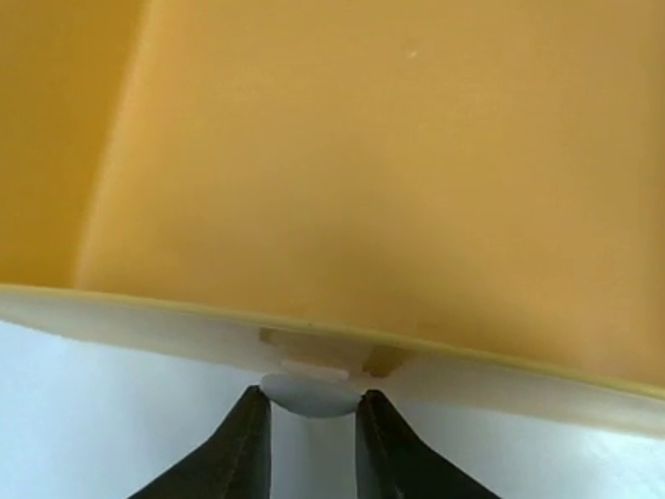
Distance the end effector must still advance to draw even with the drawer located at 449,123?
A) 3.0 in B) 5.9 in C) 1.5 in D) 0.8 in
A
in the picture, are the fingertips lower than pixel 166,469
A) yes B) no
B
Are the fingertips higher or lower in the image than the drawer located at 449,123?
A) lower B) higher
A
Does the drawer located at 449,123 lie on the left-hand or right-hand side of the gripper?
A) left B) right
B
